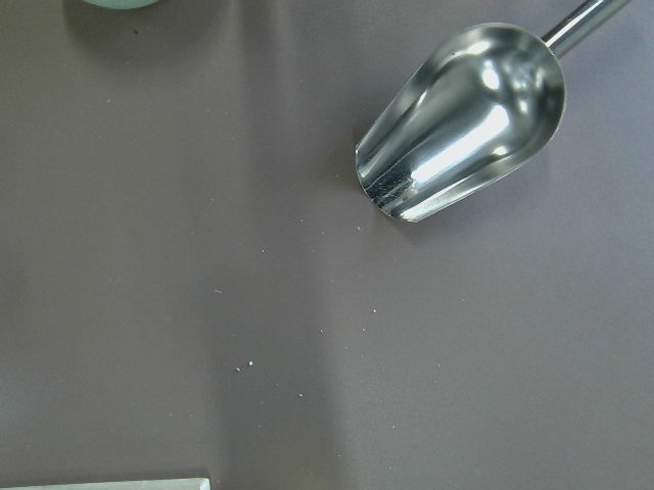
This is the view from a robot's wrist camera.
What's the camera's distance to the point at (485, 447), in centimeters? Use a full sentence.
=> By my estimate, the point at (485, 447) is 34.3 centimeters from the camera.
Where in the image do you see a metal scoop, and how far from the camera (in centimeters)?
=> (460, 123), 32.1 centimeters
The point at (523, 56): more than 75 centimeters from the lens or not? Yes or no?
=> No.
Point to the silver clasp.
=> I'd need a view that shows the silver clasp, and this one doesn't.
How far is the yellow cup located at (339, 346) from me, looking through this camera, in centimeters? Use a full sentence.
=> I can't find the yellow cup in this picture.
